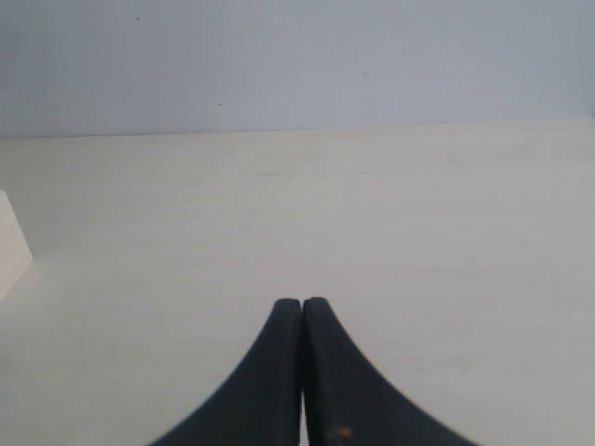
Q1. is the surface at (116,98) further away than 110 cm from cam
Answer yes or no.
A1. No.

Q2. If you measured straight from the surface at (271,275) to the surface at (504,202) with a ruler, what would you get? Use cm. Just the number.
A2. 27.5

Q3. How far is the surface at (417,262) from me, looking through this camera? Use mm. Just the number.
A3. 420

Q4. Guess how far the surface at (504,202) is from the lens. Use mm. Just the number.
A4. 504

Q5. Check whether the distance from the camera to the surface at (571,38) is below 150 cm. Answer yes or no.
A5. Yes.

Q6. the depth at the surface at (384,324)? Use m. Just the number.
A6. 0.358

